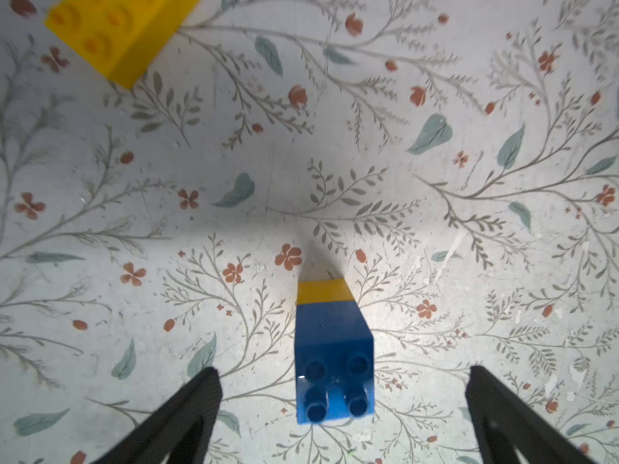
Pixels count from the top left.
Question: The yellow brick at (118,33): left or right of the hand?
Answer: Left, that's it.

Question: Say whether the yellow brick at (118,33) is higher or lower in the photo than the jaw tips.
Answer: The yellow brick at (118,33) is higher in the photo.

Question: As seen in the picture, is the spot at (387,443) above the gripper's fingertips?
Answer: No.

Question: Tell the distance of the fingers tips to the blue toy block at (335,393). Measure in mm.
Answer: About 10 mm.

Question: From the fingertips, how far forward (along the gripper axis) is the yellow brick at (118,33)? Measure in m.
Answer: 0.091 m from the fingertips.

